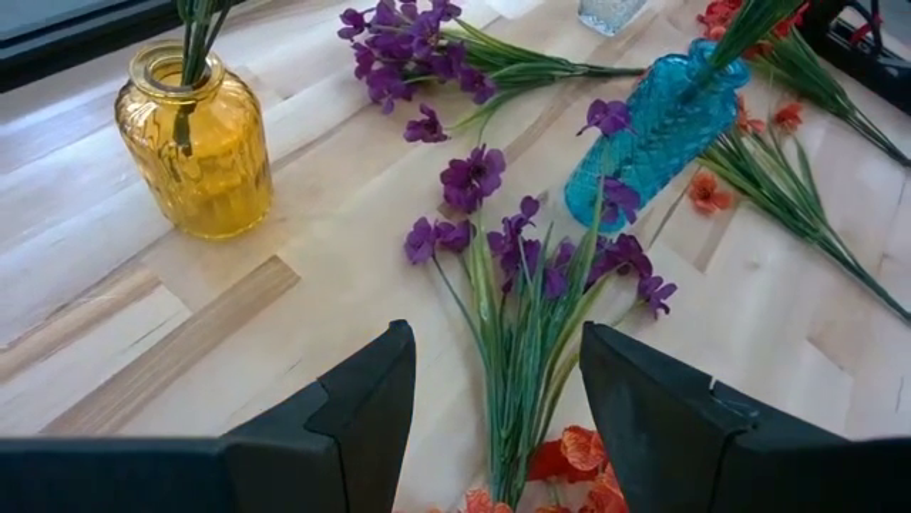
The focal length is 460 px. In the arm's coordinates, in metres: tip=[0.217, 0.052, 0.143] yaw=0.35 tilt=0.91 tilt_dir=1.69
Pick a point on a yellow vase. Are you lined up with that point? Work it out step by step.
Yellow vase: pixel (195, 140)
Going straight down, the gripper lands at: (398, 444)
Error right in the image ~ -0.111 m
Error up in the image ~ 0.112 m
Image right, in the arm's axes = (cos(yaw), sin(yaw)) = (cos(0.35), sin(0.35)) = (0.939, 0.343)
Image up, in the arm's axes = (-sin(yaw), cos(yaw)) = (-0.343, 0.939)
Move = error right * image right + error up * image up = -0.111 * (0.939, 0.343) + 0.112 * (-0.343, 0.939) = (-0.143, 0.067) m
Goal = tip + move = (0.217, 0.052) + (-0.143, 0.067) = (0.074, 0.119) m
Distance to move = sqrt((-0.143)**2 + 0.067**2) = 0.158 m
Lined up (within 0.02 m)? 0.158 >= 0.02, so no
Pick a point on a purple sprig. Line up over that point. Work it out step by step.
Purple sprig: pixel (520, 271)
Going straight down, the gripper lands at: (398, 444)
Error right in the image ~ 0.065 m
Error up in the image ~ 0.100 m
Image right, in the arm's axes = (cos(yaw), sin(yaw)) = (cos(0.35), sin(0.35)) = (0.939, 0.343)
Image up, in the arm's axes = (-sin(yaw), cos(yaw)) = (-0.343, 0.939)
Move = error right * image right + error up * image up = 0.065 * (0.939, 0.343) + 0.100 * (-0.343, 0.939) = (0.027, 0.116) m
Goal = tip + move = (0.217, 0.052) + (0.027, 0.116) = (0.244, 0.168) m
Distance to move = sqrt(0.027**2 + 0.116**2) = 0.119 m
Lined up to begin with (within 0.02 m)? 0.119 >= 0.02, so no
